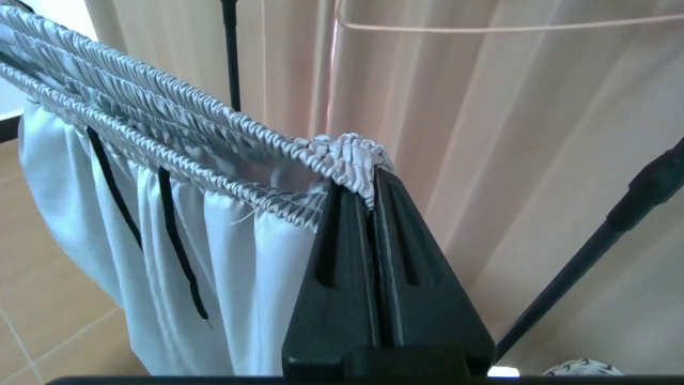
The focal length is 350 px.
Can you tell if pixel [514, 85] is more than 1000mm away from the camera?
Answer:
No
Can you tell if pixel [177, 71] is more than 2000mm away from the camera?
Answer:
No
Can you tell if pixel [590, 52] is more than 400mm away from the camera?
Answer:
Yes
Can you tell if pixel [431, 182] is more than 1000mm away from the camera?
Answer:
No
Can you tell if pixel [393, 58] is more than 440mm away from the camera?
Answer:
Yes
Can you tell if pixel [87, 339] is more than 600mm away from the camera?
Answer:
Yes
